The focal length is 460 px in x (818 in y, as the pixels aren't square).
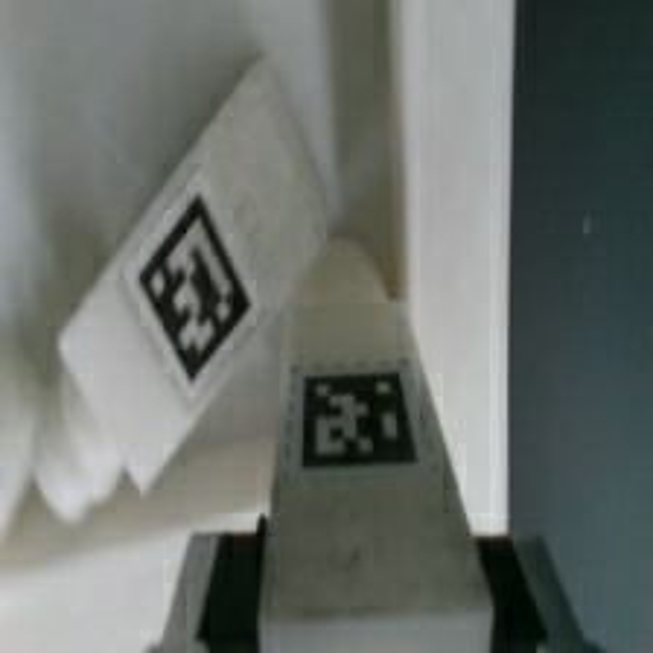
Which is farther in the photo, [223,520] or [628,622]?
[628,622]

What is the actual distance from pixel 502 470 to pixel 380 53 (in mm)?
77

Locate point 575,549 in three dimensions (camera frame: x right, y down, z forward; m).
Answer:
(0.093, 0.049, 0.177)

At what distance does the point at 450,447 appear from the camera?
0.132 meters

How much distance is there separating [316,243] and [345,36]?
42 millimetres

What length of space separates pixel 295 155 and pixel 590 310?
0.356 feet

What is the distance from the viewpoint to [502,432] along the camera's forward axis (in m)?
0.133

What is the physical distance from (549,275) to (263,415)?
0.099 meters

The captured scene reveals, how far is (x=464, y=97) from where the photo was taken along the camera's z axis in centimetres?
11.3

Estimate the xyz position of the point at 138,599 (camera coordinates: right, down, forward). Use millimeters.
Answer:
(-58, 47, 139)

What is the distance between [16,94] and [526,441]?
17.7cm

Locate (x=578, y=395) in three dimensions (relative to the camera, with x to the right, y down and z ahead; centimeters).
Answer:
(8.8, 1.5, 16.4)

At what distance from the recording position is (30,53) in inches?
5.21

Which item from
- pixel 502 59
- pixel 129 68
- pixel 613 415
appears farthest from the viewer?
pixel 613 415

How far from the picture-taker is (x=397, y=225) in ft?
0.441

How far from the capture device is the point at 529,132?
0.145m

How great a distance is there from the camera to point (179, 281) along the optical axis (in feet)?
0.373

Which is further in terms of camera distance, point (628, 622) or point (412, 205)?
point (628, 622)

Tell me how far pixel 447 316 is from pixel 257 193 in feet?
0.175

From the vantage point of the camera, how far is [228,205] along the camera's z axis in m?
0.110

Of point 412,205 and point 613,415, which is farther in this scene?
point 613,415

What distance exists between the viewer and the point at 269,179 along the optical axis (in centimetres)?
10.9

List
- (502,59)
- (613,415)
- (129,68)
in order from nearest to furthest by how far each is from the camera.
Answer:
(502,59) < (129,68) < (613,415)
